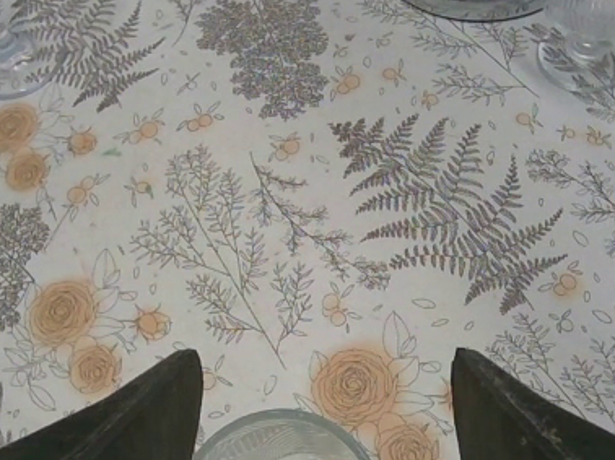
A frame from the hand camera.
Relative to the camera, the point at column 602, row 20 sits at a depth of 32.7 centimetres.
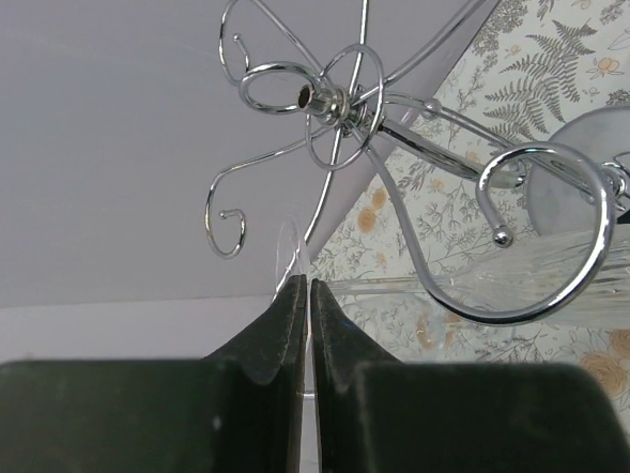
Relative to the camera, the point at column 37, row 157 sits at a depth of 43.4 centimetres.
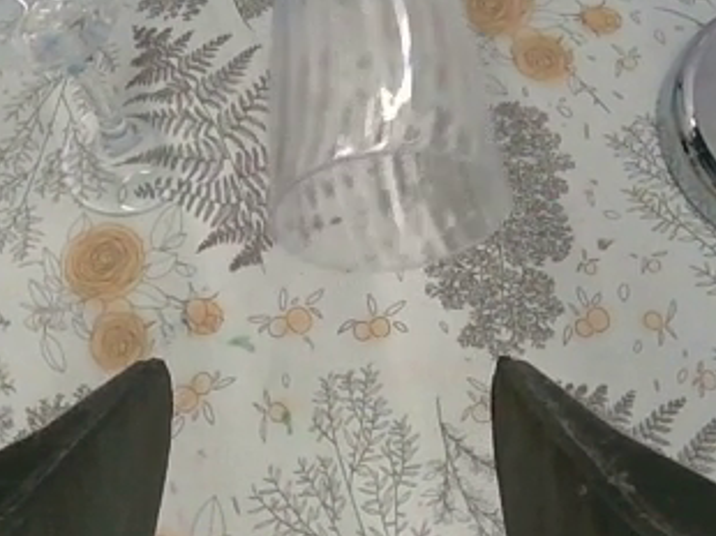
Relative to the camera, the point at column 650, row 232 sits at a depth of 41.8 centimetres.
